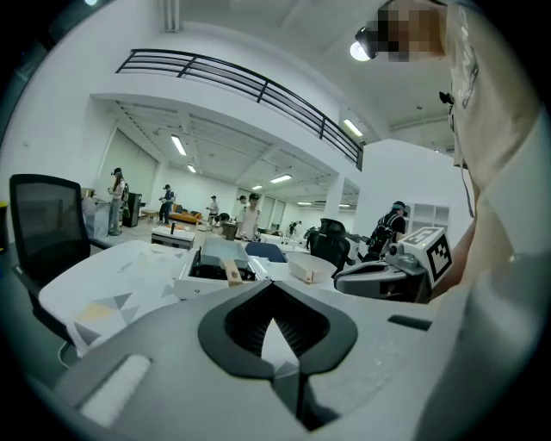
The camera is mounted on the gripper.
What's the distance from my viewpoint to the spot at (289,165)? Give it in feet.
11.6
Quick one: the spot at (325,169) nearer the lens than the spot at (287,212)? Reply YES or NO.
YES.
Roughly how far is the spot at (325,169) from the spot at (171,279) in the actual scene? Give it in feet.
10.0
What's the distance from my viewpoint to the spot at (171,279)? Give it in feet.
1.2
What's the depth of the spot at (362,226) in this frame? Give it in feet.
8.9
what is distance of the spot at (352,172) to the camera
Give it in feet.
9.2
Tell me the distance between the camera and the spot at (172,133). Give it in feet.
8.1
